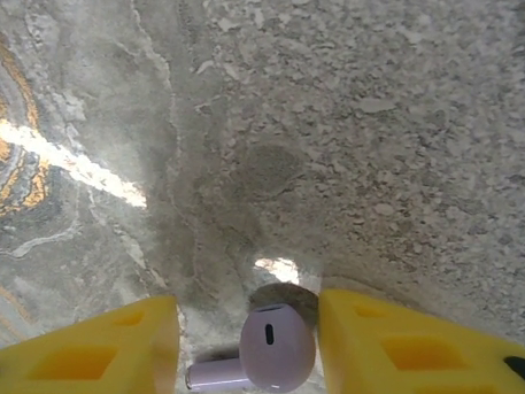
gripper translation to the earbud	0.005 meters right, then 0.004 meters down, then 0.008 meters back.
